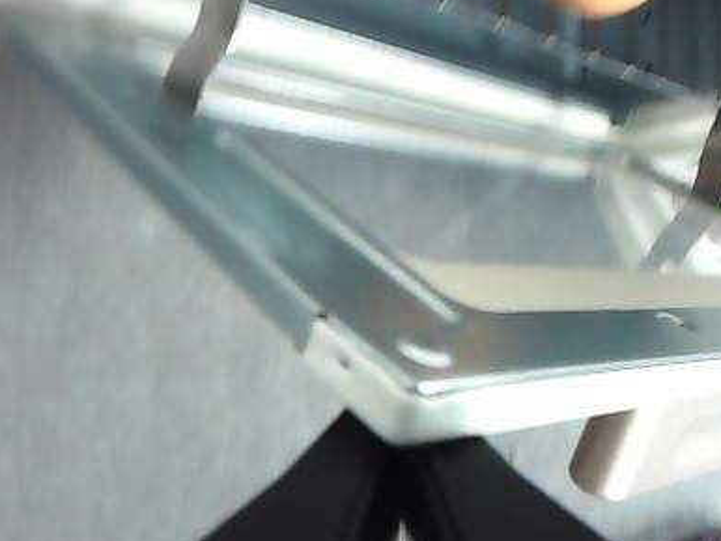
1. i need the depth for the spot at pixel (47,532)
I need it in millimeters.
Estimated at 248 mm.
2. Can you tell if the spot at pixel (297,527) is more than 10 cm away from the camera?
no
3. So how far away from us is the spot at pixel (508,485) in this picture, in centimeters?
It's about 9 cm away.
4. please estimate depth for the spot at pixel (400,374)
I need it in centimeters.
Roughly 10 cm.
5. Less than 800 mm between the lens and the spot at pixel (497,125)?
yes
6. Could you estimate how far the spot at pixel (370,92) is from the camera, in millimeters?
Close to 290 mm.
